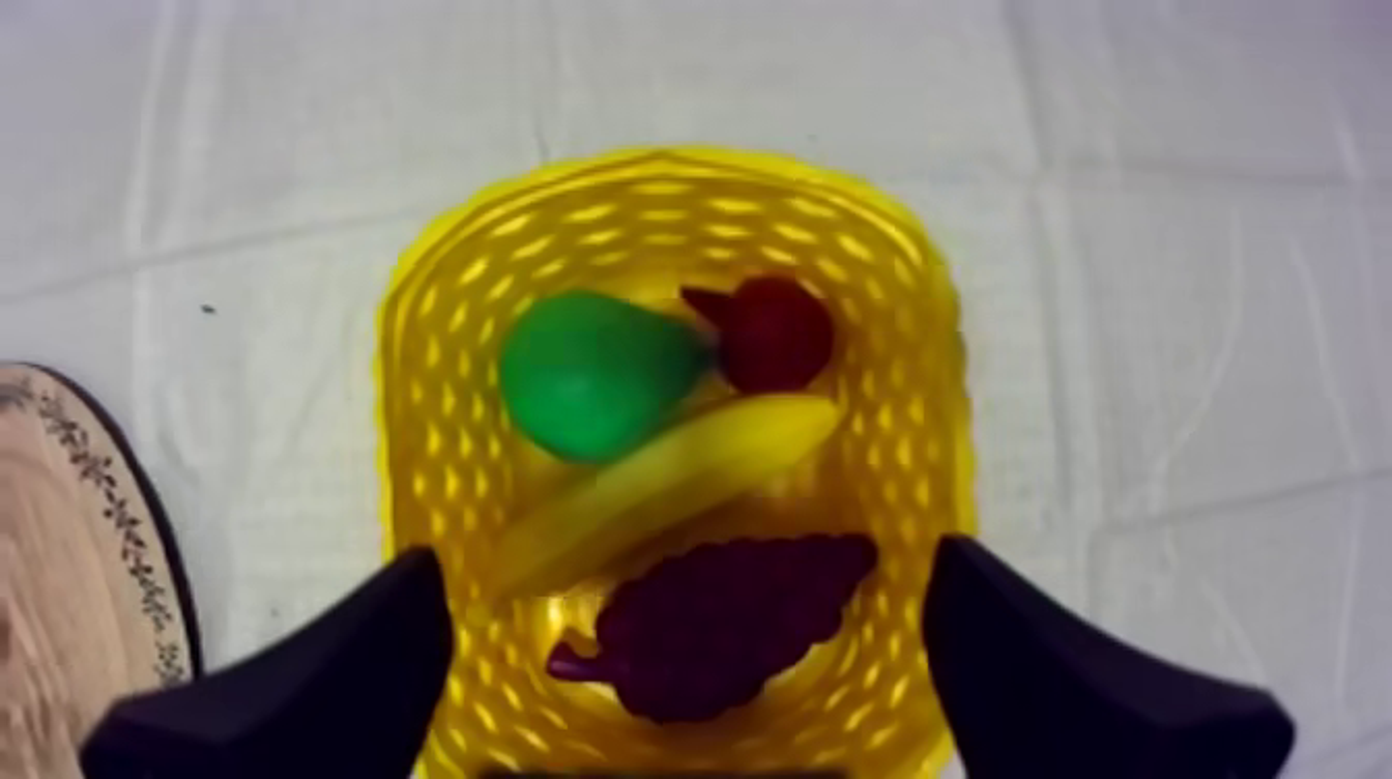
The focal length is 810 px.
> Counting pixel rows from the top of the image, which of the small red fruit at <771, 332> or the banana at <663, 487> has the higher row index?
The banana
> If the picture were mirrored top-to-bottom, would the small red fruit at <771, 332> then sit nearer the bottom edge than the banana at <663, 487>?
Yes
